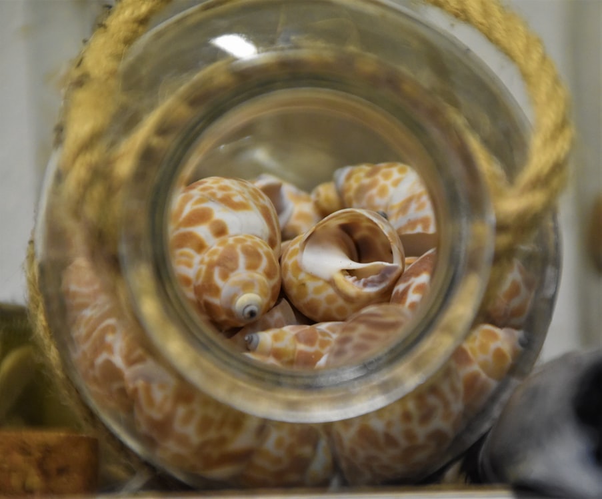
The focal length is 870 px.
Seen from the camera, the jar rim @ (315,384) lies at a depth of 19.7cm.
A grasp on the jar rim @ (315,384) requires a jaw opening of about 8.4cm.
